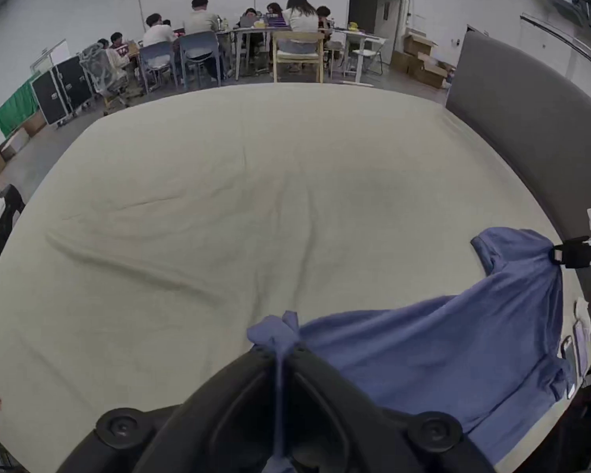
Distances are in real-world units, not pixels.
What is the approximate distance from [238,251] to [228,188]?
0.521 ft

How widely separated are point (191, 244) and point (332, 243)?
23.7cm

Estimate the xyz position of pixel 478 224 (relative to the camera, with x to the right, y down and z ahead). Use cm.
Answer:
(43.7, -3.2, 42.1)

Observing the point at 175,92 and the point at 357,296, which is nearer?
the point at 357,296

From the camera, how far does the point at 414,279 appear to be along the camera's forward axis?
33.4cm

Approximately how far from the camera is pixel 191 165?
1.600ft

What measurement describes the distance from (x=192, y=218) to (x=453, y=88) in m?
1.422

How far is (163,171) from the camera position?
47.3cm

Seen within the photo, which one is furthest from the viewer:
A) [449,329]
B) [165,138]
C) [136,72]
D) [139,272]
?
[136,72]

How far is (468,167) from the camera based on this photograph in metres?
0.566

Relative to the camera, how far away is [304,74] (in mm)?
2878

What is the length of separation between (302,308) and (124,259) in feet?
1.053

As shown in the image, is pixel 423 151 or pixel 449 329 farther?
pixel 423 151

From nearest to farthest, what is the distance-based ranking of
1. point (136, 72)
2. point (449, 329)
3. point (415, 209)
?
point (449, 329)
point (415, 209)
point (136, 72)

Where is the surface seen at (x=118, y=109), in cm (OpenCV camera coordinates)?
(-262.1, -195.5, 230.4)

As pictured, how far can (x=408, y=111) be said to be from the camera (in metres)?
0.800

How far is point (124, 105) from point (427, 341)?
403.2 cm

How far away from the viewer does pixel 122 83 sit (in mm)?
2089

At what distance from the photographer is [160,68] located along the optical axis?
2018mm

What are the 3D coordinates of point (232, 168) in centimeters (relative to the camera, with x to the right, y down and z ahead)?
(-14.1, -15.5, 47.9)

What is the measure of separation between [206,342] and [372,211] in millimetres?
360

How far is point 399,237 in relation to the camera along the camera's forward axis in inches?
15.09

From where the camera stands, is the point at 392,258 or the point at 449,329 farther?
the point at 392,258
